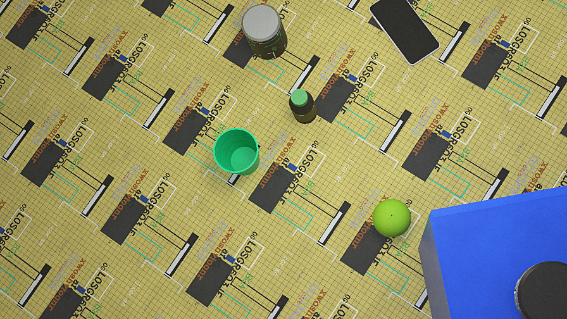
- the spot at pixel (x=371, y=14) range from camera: 152 cm
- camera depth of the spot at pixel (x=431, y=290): 127 cm
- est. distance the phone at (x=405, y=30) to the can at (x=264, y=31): 28 cm
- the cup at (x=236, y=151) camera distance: 150 cm
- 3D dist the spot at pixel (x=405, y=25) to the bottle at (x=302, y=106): 28 cm
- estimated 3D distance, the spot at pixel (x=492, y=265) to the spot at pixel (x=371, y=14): 69 cm
